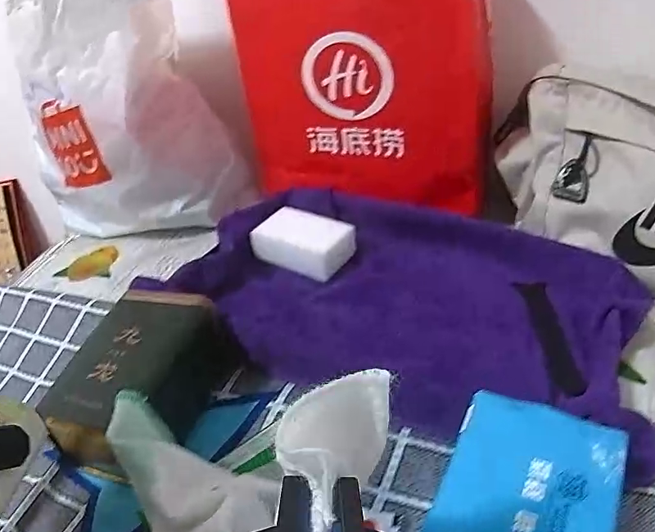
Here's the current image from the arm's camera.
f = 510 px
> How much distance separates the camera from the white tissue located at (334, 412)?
Around 14.0 centimeters
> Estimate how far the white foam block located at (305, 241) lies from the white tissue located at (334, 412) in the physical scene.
Around 29.9 centimeters
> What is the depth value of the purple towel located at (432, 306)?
Around 39.2 centimeters
